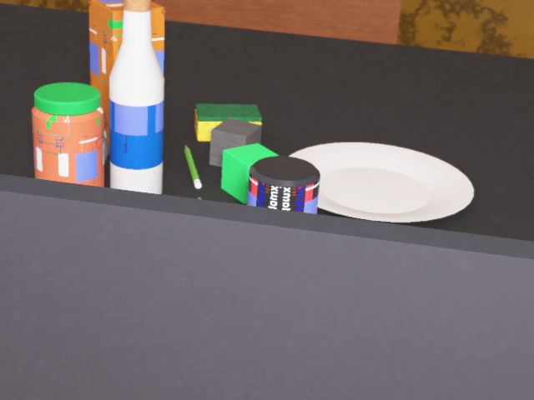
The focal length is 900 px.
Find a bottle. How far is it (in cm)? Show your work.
Location: (136, 106)
Endpoints: (109, 97), (163, 97)
Size in pixels = 163 - 109 = 54 px
Physical size: about 5.8 cm
Distance = focal length * physical size / size in pixels = 900 * 5.8 / 54 = 96.7 cm
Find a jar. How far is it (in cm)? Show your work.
Location: (68, 134)
Endpoints: (32, 135), (103, 135)
Size in pixels = 103 - 32 = 71 px
Physical size: about 7.3 cm
Distance = focal length * physical size / size in pixels = 900 * 7.3 / 71 = 92.5 cm
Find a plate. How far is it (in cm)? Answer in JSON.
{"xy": [386, 182], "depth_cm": 111.4}
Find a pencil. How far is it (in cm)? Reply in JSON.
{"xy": [193, 168], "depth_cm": 110.5}
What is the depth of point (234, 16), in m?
2.73
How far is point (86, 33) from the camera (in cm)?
165.3
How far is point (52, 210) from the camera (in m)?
0.47
